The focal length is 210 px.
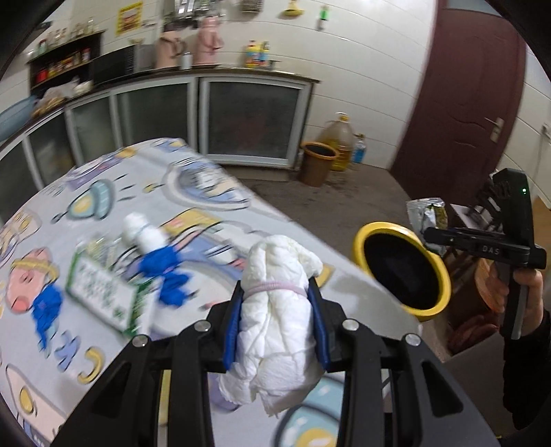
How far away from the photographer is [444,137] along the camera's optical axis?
1.174m

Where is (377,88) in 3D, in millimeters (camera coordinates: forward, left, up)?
(1403, -916, 1305)

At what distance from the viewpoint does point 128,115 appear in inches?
37.34

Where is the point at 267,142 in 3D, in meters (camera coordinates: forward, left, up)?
(1.268, 0.056, 0.587)

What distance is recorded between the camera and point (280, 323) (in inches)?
3.29

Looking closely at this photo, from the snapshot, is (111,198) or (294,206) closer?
(111,198)

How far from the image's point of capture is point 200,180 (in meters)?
0.414

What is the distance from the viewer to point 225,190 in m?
0.404

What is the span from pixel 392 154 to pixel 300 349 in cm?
237.5

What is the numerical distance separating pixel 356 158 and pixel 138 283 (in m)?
1.982

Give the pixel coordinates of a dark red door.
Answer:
(465, 103)

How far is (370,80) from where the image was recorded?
1353 mm

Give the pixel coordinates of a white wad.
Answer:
(141, 230)

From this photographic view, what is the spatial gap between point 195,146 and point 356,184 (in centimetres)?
126.9

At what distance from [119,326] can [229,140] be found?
50.30 inches

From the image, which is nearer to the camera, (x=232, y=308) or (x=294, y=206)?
(x=232, y=308)

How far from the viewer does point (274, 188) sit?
1399 millimetres

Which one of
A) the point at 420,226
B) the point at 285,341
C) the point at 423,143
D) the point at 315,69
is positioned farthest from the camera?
the point at 423,143

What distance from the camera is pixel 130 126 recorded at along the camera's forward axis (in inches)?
39.73

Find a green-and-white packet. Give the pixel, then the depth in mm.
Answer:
(100, 292), 176 mm

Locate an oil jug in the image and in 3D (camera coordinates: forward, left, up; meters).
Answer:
(339, 139), at (1.590, -0.534, 0.790)

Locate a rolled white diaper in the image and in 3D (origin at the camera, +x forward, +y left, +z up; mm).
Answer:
(276, 330), at (81, 0, -40)

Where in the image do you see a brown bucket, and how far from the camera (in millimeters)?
(315, 162), 1345 millimeters
